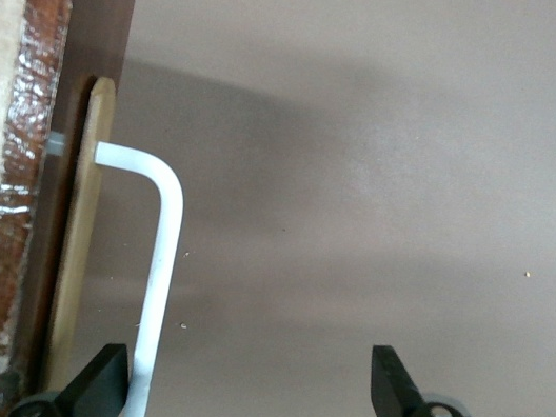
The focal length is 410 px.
What's the distance to point column 271, row 370 from the camera position?
(A) 58.2 cm (B) 32.8 cm
(B)
What's the distance to point column 467, row 16 from the camera position?
(A) 15.9 cm (B) 35.0 cm
(B)
What's the distance to point column 197, row 227 from the camera position?
(A) 7.2 cm (B) 14.9 cm (C) 63.6 cm (D) 30.7 cm
(D)
What's the distance to point column 554, row 81 from the camera position?
(A) 21.0 cm (B) 37.6 cm (C) 11.8 cm
(B)
What's the distance to point column 519, row 315 from the camera position?
(A) 19.8 cm (B) 74.4 cm (C) 38.3 cm
(C)
What's the distance to point column 343, row 278 from the camera position?
(A) 56.2 cm (B) 20.3 cm (C) 12.2 cm (D) 33.8 cm
(D)
Let me know the depth of point column 221, row 333.
(A) 69.0 cm (B) 31.6 cm (C) 14.5 cm
(B)
Work out how far point column 467, row 16 is from point column 271, row 370.
(A) 34.1 cm (B) 56.2 cm (C) 152.7 cm (D) 92.6 cm
(A)
